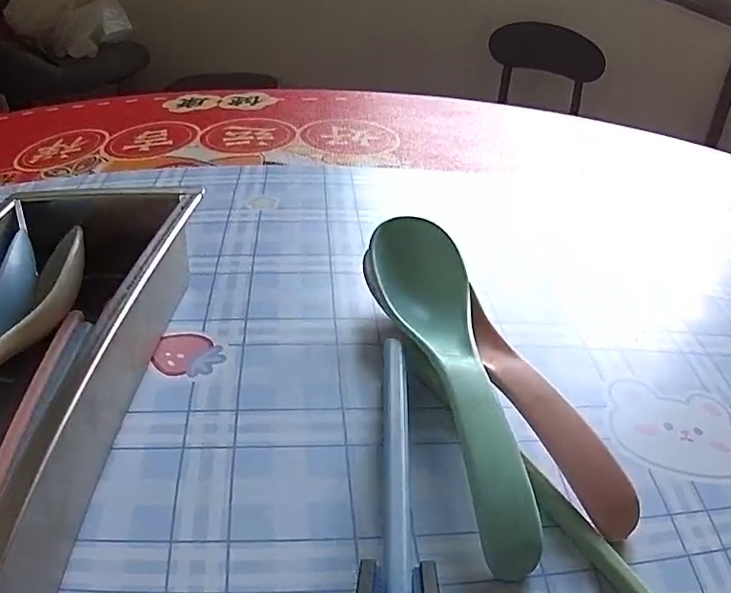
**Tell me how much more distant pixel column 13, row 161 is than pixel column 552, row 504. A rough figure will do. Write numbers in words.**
Twenty-three centimetres.

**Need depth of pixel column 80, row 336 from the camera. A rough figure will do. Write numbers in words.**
Twenty centimetres.

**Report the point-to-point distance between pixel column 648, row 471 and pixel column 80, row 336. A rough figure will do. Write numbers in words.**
Twenty-one centimetres.

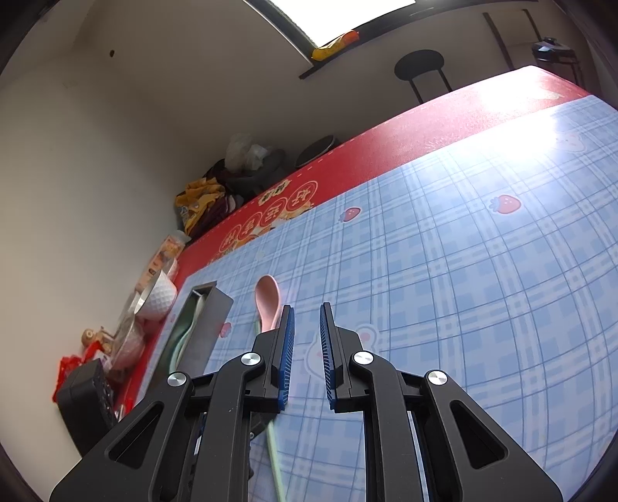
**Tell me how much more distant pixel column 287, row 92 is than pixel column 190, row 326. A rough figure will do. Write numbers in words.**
Sixty-two centimetres.

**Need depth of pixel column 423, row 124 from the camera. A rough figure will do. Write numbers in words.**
Thirty-one centimetres.

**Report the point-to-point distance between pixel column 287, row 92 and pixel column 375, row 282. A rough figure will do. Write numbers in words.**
One hundred fourteen centimetres.

